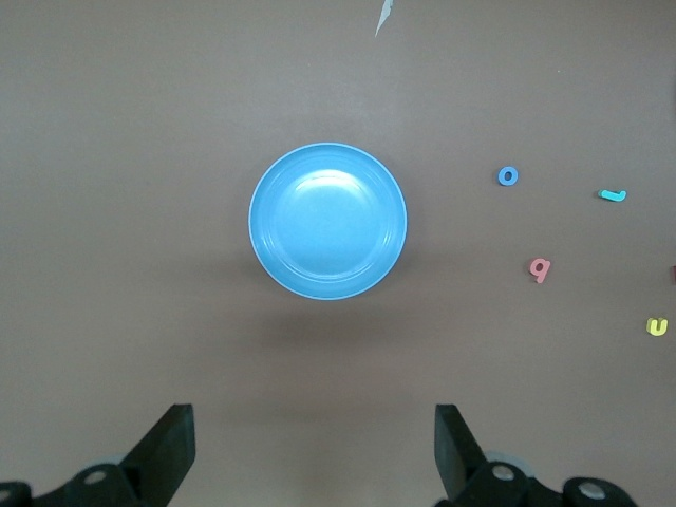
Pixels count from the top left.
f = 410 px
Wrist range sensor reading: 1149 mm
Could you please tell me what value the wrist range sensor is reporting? The wrist range sensor is reporting 1149 mm.
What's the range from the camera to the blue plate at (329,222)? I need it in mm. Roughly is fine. 528 mm.
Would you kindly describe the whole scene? A round blue dish rests on a plain grey-brown surface, with a few small colourful letter-shaped pieces scattered to its right. Two dark gripper fingers reach in from the bottom corners, and a pale, pointed shape shows at the top edge.
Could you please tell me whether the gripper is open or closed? It is open.
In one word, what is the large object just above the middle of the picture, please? Plate
